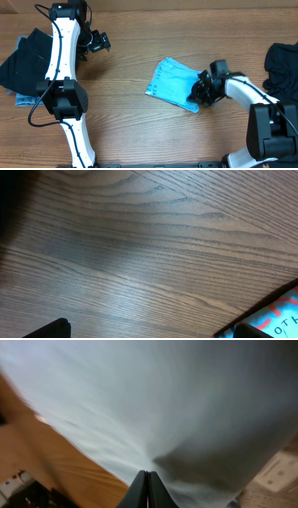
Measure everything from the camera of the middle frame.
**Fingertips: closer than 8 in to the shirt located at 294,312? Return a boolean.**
false

